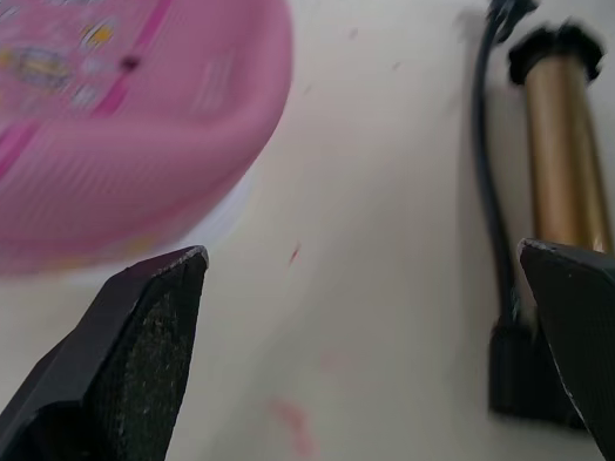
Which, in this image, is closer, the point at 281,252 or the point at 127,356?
the point at 127,356

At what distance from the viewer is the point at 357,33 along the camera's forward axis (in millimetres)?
269

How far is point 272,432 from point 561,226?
128mm

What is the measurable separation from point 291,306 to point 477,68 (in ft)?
0.54

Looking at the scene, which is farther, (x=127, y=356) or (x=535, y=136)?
(x=535, y=136)

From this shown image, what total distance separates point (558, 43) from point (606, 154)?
62 millimetres

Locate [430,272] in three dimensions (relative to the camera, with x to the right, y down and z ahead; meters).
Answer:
(0.048, 0.016, 0.180)

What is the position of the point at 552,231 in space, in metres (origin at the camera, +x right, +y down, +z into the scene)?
(0.094, 0.000, 0.175)

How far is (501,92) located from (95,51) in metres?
0.19

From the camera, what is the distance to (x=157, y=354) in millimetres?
73

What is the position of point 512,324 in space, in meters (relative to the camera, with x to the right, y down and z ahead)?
(0.073, 0.033, 0.164)

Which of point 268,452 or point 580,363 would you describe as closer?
point 580,363

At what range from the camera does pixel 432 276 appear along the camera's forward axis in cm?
17.9

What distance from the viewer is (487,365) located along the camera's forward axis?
159mm

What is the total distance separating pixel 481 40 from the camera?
0.25 metres

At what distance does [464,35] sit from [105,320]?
0.844 feet

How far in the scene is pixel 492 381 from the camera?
0.15 meters

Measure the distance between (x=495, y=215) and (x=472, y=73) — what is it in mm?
92

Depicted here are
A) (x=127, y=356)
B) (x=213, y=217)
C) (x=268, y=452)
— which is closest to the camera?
(x=127, y=356)

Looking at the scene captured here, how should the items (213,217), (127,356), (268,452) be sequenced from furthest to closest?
(213,217) > (268,452) > (127,356)

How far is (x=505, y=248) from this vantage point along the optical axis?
0.18 m

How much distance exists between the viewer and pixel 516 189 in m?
0.20

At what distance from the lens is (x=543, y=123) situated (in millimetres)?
199
